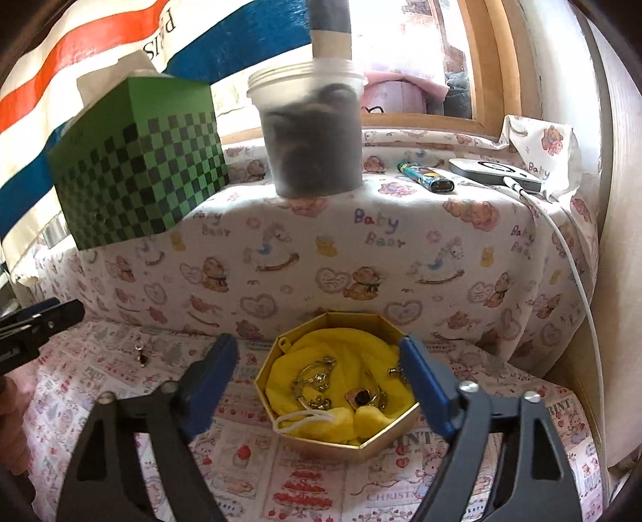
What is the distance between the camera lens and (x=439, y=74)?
0.244 meters

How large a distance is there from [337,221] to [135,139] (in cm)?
16.1

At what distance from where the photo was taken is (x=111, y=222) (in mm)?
160

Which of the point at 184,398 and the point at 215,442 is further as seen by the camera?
the point at 215,442

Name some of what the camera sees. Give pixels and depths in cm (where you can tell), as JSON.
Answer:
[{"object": "gold octagonal box", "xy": [333, 446], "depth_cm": 11.5}, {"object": "frosted plastic tub", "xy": [313, 133], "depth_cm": 15.3}, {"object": "dark-stone ring", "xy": [361, 398]}, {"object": "yellow pouch", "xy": [333, 347], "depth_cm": 20.4}, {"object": "lighter", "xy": [425, 177], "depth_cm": 17.2}, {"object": "silver charm bracelet", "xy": [315, 376]}]

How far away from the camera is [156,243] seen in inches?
7.63

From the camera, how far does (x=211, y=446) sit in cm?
14.5

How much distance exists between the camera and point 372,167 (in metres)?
0.236

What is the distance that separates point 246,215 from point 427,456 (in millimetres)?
221

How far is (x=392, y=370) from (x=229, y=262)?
0.511 ft

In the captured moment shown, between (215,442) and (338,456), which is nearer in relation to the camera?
(338,456)

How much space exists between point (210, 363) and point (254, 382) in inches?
3.65

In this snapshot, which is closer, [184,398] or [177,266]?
[184,398]

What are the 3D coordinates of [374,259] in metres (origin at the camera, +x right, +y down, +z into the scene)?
(0.041, -0.008, 0.177)

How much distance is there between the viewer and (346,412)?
0.129m

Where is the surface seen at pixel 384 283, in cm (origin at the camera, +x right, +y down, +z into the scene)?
(5.3, 1.0, 19.3)

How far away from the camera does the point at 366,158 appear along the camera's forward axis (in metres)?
0.234

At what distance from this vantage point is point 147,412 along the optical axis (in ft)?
0.178
